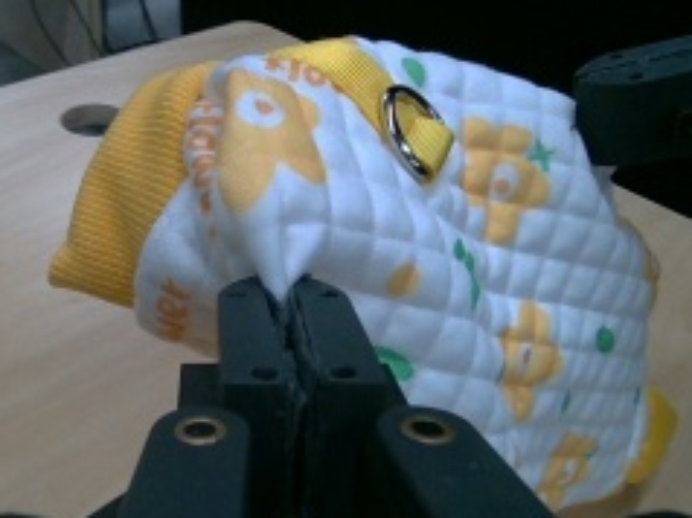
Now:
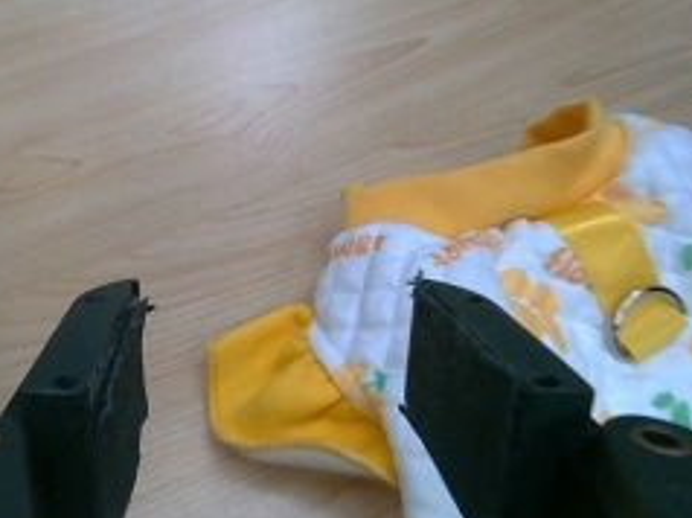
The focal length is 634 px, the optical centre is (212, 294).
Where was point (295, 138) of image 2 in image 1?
out of view
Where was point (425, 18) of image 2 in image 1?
hidden
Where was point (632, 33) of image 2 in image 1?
hidden
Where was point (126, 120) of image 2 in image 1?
out of view
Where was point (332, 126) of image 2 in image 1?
[22, 292]
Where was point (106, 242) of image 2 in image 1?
out of view
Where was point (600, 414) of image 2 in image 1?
hidden
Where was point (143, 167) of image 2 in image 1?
out of view
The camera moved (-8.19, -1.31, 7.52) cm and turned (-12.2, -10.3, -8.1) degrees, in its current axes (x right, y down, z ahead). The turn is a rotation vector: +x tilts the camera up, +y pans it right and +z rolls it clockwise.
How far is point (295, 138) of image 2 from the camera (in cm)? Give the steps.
Match in image 1: out of view, so can't triangulate
Depth by eye ≈ 25.2 cm
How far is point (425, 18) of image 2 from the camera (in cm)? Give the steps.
Match in image 1: hidden, so can't triangulate
Depth by eye ≈ 30.0 cm
